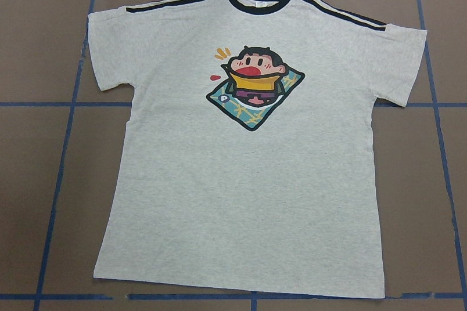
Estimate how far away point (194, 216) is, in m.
0.804
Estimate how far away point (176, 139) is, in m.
0.865
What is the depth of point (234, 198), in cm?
82.0
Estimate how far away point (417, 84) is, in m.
0.925
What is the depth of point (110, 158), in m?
0.854
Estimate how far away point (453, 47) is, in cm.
95.7
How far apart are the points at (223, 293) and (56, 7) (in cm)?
78.3
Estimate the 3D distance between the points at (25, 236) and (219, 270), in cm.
38.6
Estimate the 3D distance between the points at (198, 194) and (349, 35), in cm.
51.5
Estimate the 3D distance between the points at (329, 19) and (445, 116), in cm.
35.3
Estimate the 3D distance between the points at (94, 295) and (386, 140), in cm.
65.8
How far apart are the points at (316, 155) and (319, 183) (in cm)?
6.2
